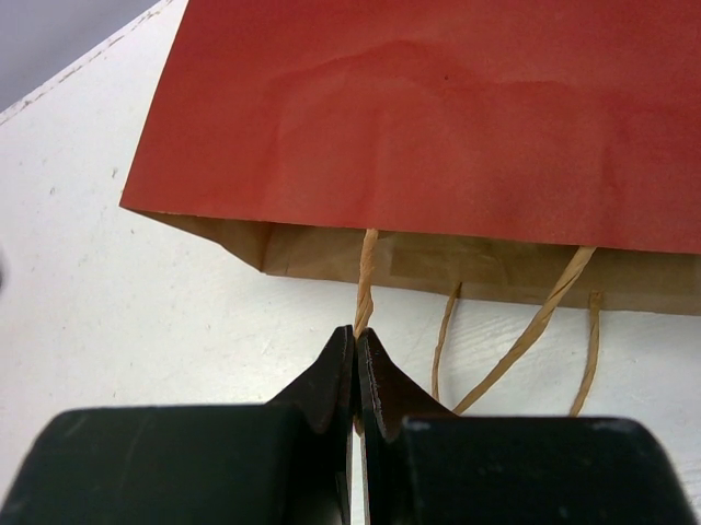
Input: Checking: how far is point column 27, row 291 from my camera right now in cm? Number only.
Output: 41.0
Input: So how far away from us is point column 153, row 41 in this picture in cm? Number only.
Output: 43.2
Input: Point column 103, row 400 — depth in cm? Number only.
Output: 33.8
Input: Depth to point column 608, row 95, please. (Unit: cm) Number only.
Output: 14.2
